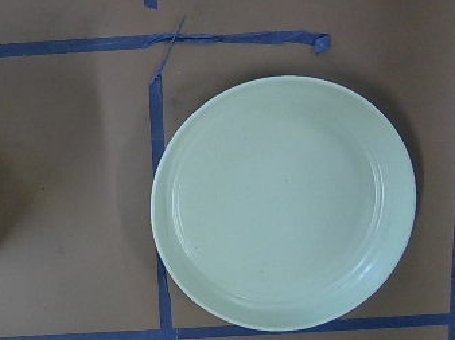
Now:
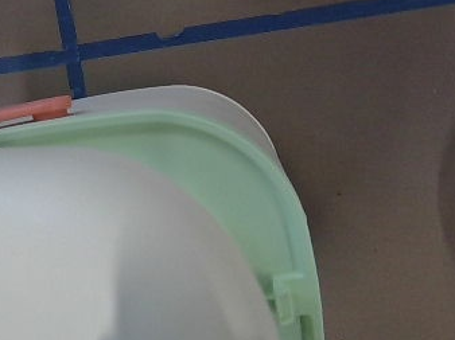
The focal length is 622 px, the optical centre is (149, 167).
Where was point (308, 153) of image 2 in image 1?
[19, 155]
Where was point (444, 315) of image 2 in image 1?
[122, 288]
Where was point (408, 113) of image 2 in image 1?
[93, 129]
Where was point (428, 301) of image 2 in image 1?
[110, 277]
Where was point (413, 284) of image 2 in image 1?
[99, 263]
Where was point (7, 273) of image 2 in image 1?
out of view
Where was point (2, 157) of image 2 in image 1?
out of view
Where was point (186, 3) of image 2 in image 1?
out of view
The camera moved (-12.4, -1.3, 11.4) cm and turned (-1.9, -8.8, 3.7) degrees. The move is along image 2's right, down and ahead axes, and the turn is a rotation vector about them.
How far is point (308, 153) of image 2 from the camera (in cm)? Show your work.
Same point in image 1: (19, 155)
Lens distortion: small
Corrected for the turn = (19, 155) rotated by (1.9, 8.8, -3.7) degrees = (115, 140)
Disparity in x = 115 - 308 = -193 px
Pixels from centre = 115 - 149 = -34 px
Depth = (focal length · move right - pixels from centre · move ahead) / disparity = (622 · (-12.4) - (-34) · 11.4) / (-193) = (-7712.8 - (-387.6)) / (-193) = -7325.2 / (-193) = 38.0 cm
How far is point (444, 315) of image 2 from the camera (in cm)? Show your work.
Same point in image 1: (122, 288)
Lens distortion: small
Corrected for the turn = (122, 288) rotated by (1.9, 8.8, -3.7) degrees = (225, 266)
Disparity in x = 225 - 444 = -219 px
Pixels from centre = 225 - 149 = 76 px
Depth = (focal length · move right - pixels from centre · move ahead) / disparity = (622 · (-12.4) - 76 · 11.4) / (-219) = (-7712.8 - 866.4) / (-219) = -8579.2 / (-219) = 39.2 cm
